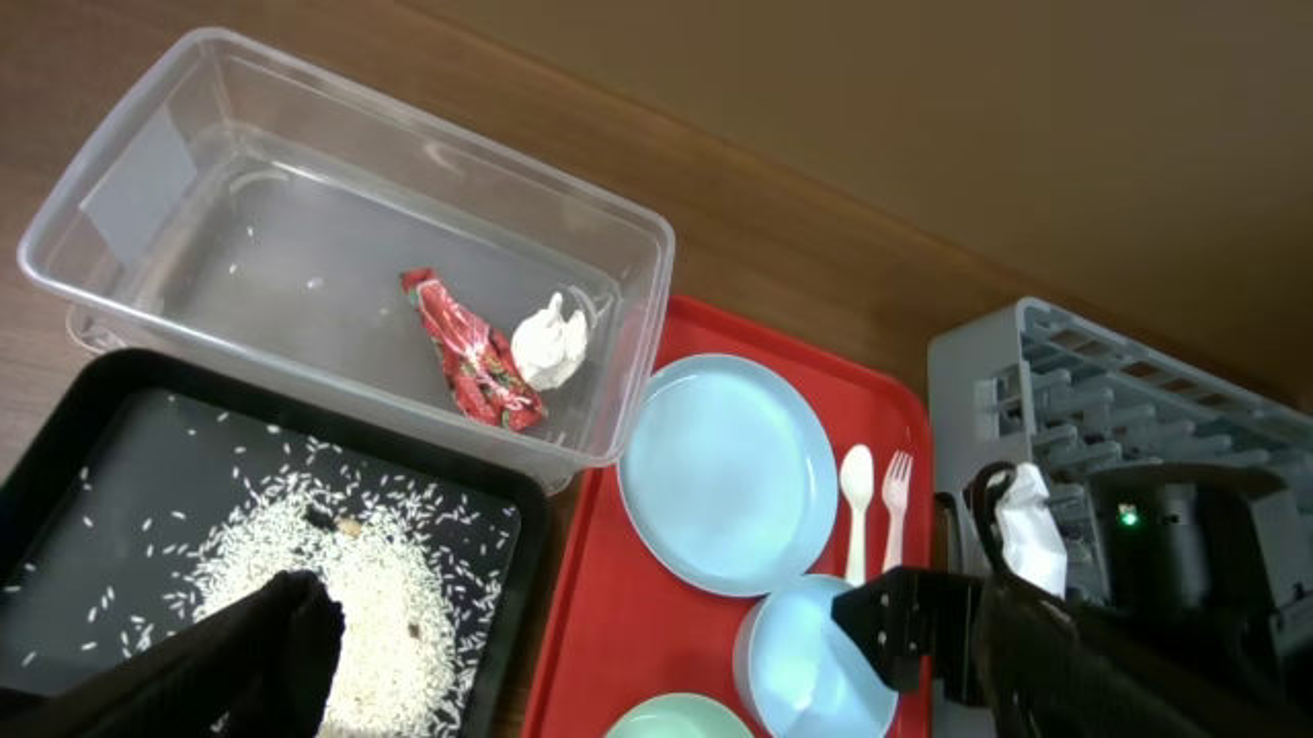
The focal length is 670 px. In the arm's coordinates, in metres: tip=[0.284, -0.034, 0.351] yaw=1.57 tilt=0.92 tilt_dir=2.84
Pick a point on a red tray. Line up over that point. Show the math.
Red tray: pixel (641, 628)
Where the gripper would land: (440, 643)
Offset right in the picture ≈ 0.130 m
Offset up in the picture ≈ 0.012 m
Picture right, in the arm's axes = (cos(yaw), sin(yaw)) = (cos(1.57), sin(1.57)) = (0.001, 1.000)
Picture up, in the arm's axes = (-sin(yaw), cos(yaw)) = (-1.000, 0.001)
Move = offset right × picture right + offset up × picture up = 0.130 × (0.001, 1.000) + 0.012 × (-1.000, 0.001) = (-0.012, 0.130) m
Target = tip + move = (0.284, -0.034) + (-0.012, 0.130) = (0.272, 0.096) m
Distance to move = √((-0.012)² + 0.130²) = 0.131 m
Lined up already (within 0.02 m)? 0.131 ≥ 0.02, so no
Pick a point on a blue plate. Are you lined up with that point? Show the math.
Blue plate: pixel (727, 462)
Where the gripper would land: (440, 643)
Offset right in the picture ≈ 0.197 m
Offset up in the picture ≈ 0.134 m
Picture right, in the arm's axes = (cos(yaw), sin(yaw)) = (cos(1.57), sin(1.57)) = (0.001, 1.000)
Picture up, in the arm's axes = (-sin(yaw), cos(yaw)) = (-1.000, 0.001)
Move = offset right × picture right + offset up × picture up = 0.197 × (0.001, 1.000) + 0.134 × (-1.000, 0.001) = (-0.134, 0.197) m
Target = tip + move = (0.284, -0.034) + (-0.134, 0.197) = (0.150, 0.163) m
Distance to move = √((-0.134)² + 0.197²) = 0.238 m
Lined up (within 0.02 m)? 0.238 ≥ 0.02, so no
